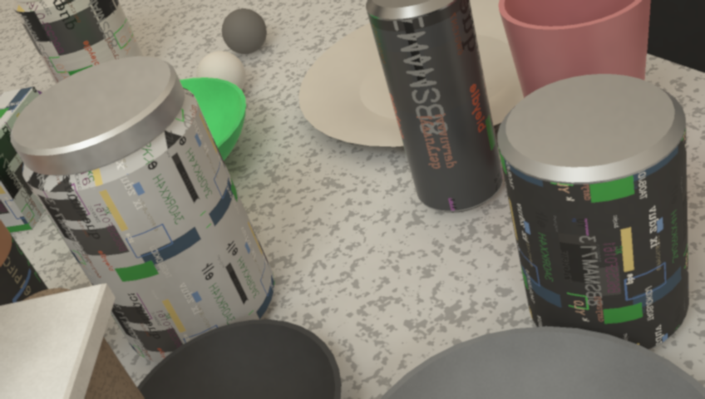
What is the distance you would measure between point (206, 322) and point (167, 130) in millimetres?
105

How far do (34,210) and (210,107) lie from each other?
0.150 meters

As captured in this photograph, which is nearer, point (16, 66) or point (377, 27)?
point (377, 27)

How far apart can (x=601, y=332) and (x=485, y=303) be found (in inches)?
2.88

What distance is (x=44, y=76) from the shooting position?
80.8 centimetres

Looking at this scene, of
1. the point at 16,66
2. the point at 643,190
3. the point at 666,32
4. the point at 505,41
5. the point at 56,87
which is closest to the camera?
the point at 643,190

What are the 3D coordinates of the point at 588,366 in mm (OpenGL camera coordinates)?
(101, -72, -344)

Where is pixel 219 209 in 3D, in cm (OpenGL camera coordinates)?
(-6.6, -0.5, -40.1)

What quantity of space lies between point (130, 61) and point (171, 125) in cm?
5.5

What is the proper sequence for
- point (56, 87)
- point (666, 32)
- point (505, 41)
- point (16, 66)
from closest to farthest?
point (56, 87)
point (505, 41)
point (666, 32)
point (16, 66)

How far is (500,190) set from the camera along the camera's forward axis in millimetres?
480

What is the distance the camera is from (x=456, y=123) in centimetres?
43.3

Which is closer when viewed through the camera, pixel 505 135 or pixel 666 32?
pixel 505 135

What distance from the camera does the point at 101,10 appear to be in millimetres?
678

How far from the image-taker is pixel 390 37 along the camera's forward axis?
408 millimetres

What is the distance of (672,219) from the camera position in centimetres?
32.4

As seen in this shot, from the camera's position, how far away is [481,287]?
422 mm

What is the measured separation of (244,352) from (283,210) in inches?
5.17

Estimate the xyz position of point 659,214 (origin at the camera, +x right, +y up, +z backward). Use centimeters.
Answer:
(12.1, -0.6, -31.6)

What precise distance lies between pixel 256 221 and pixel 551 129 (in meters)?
0.245

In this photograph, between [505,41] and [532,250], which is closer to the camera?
[532,250]

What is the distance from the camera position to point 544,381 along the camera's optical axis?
350 millimetres

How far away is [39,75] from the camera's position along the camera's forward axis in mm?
815
